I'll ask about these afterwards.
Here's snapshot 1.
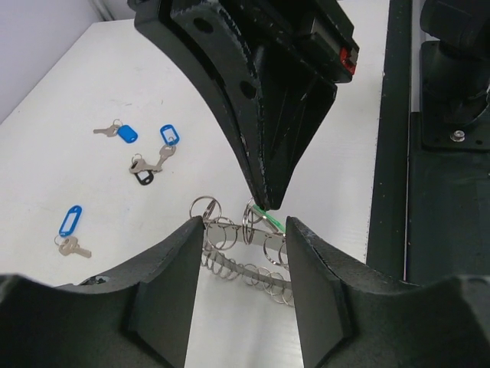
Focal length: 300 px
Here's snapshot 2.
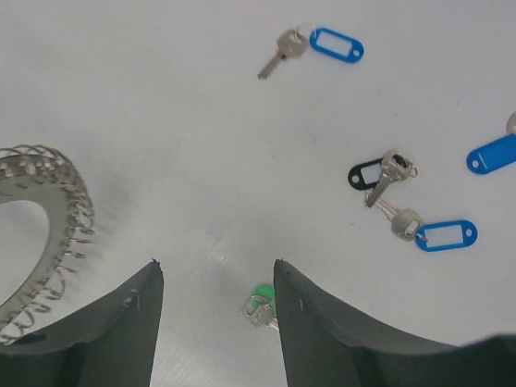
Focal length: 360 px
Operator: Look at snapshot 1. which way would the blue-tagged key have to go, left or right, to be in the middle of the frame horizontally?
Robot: Right.
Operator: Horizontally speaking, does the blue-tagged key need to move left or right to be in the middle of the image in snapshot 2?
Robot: Left.
